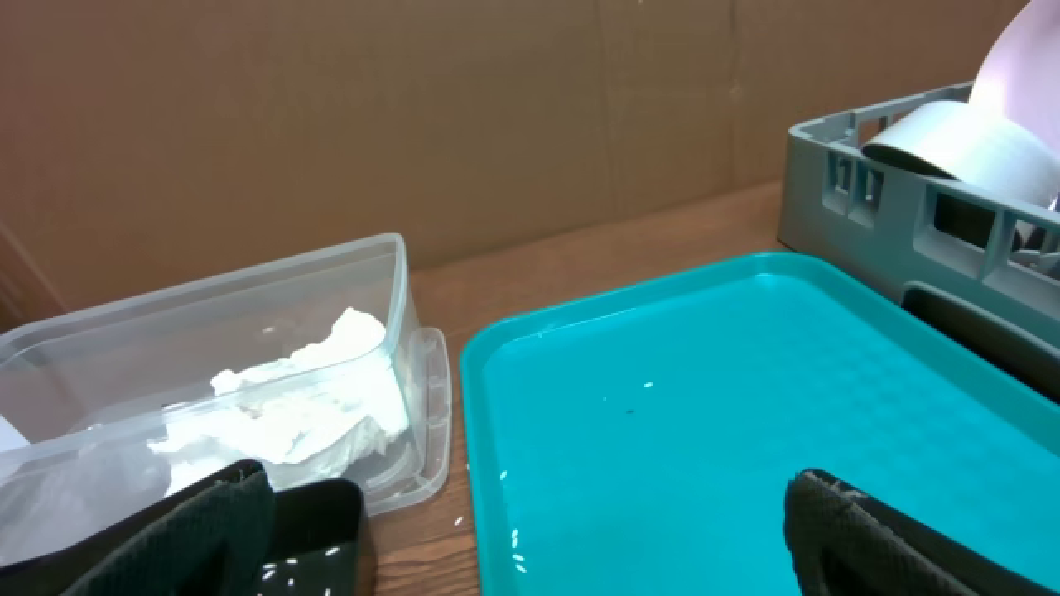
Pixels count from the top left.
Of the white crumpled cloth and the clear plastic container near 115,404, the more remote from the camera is the clear plastic container.
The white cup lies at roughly 12.6 inches from the camera.
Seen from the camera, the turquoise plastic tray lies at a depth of 12.8 inches.
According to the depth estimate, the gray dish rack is 12.0 inches from the camera.
